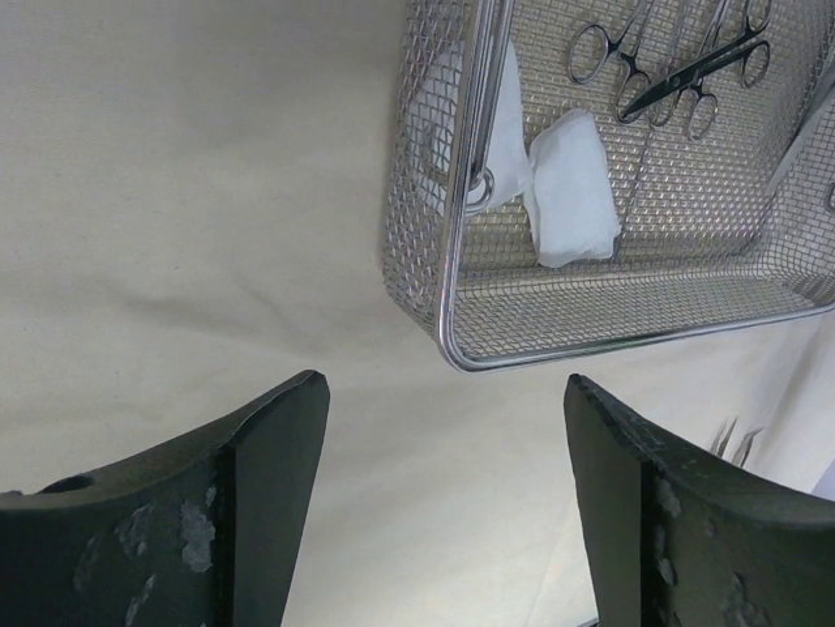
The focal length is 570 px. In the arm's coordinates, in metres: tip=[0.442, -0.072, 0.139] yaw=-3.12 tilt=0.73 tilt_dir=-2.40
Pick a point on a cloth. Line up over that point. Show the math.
Cloth: pixel (570, 196)
Spot straight below the gripper: (298, 258)
Gap right in the picture ≈ 0.136 m
Gap up in the picture ≈ 0.015 m
Picture right, in the arm's axes = (cos(yaw), sin(yaw)) = (cos(-3.12), sin(-3.12)) = (-1.000, -0.022)
Picture up, in the arm's axes = (-sin(yaw), cos(yaw)) = (0.022, -1.000)
Move = gap right * picture right + gap up * picture up = 0.136 * (-1.000, -0.022) + 0.015 * (0.022, -1.000) = (-0.136, -0.018) m
Goal = tip + move = (0.442, -0.072) + (-0.136, -0.018) = (0.306, -0.090) m
Length of the move = sqrt((-0.136)^2 + (-0.018)^2) = 0.137 m
Lined up to begin with (within 0.02 m)? 0.137 >= 0.02, so no
